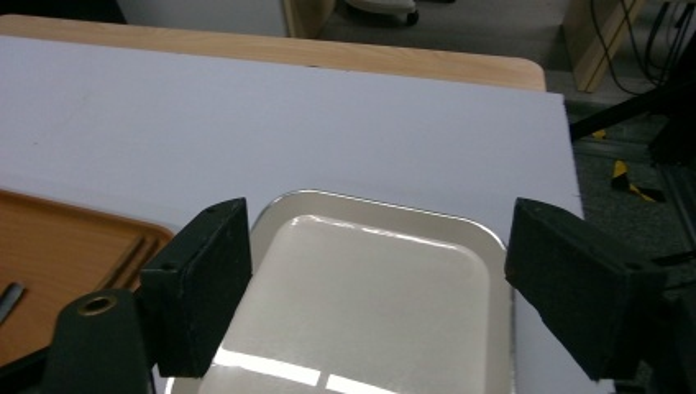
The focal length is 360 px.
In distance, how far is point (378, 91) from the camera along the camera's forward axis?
1.092 feet

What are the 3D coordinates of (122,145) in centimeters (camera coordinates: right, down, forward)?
(-19.1, -4.4, 30.2)

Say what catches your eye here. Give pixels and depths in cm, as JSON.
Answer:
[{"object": "tray", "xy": [51, 247], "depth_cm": 23.3}, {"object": "empty square metal dish", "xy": [370, 288], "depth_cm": 20.5}]

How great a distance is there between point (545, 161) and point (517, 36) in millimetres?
1623

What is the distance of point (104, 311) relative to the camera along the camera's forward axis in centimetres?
6.0

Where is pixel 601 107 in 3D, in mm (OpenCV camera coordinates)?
(895, -314, 1242)

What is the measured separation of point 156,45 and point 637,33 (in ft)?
5.499

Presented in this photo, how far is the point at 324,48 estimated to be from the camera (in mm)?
431

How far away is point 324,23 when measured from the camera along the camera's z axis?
1.750 meters

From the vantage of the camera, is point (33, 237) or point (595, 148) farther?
point (595, 148)

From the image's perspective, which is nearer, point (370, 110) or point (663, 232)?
point (370, 110)

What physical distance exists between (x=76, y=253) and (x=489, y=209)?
0.272m

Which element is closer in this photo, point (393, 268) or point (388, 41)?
point (393, 268)

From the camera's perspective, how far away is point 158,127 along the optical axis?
1.037 feet

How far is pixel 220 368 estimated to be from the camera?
181 millimetres

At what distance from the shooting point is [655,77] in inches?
50.84

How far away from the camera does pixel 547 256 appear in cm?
8.1

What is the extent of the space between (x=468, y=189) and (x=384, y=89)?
0.451 feet
